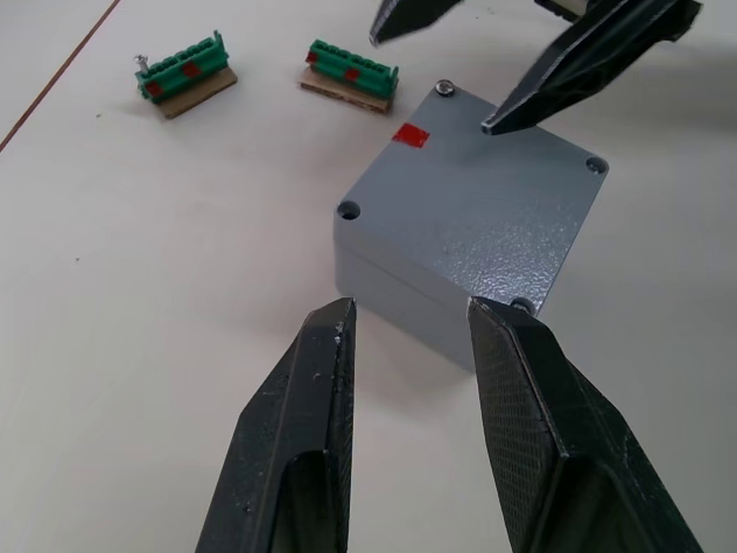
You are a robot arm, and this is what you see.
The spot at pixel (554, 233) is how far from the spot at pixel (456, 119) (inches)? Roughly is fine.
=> Roughly 2 inches.
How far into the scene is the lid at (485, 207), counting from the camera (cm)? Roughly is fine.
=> Roughly 15 centimetres.
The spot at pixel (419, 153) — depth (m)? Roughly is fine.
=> Roughly 0.16 metres.
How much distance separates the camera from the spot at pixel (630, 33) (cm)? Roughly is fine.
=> Roughly 14 centimetres.
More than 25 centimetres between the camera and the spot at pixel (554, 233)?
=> No.
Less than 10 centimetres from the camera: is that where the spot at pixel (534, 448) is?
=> Yes.
